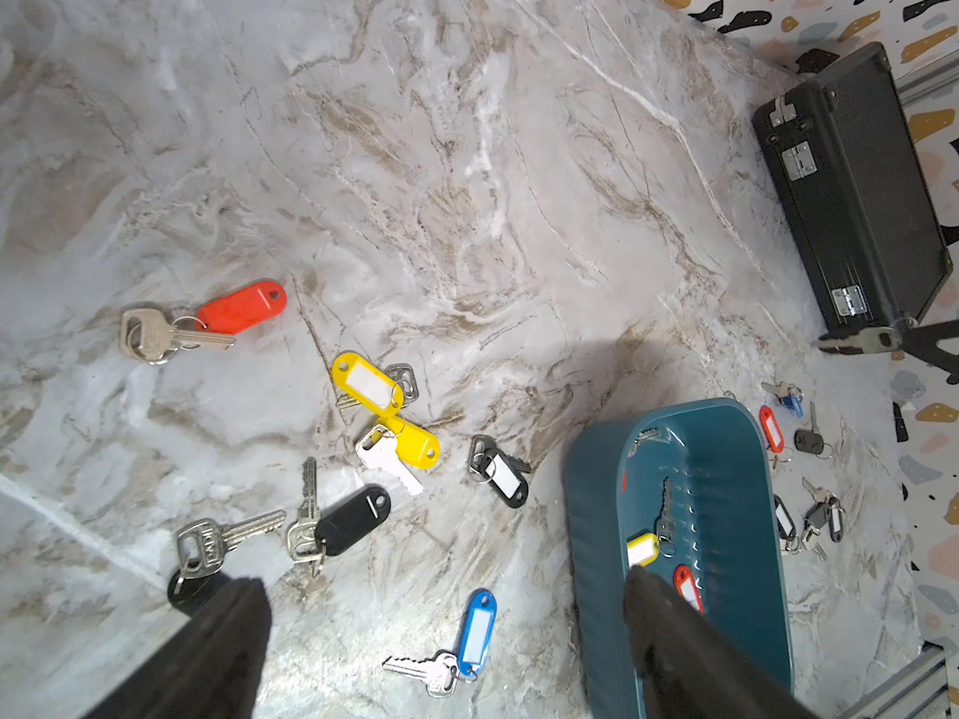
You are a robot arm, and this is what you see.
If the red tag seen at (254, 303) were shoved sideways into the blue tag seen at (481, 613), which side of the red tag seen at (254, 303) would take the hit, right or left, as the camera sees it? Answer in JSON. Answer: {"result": "right"}
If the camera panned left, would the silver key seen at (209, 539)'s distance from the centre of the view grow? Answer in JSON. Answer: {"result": "no"}
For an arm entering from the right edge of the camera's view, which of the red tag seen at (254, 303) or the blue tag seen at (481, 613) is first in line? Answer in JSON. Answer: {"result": "the blue tag"}
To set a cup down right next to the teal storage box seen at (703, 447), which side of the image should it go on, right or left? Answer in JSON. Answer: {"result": "right"}
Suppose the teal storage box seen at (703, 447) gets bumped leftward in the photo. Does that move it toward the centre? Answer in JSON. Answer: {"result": "yes"}
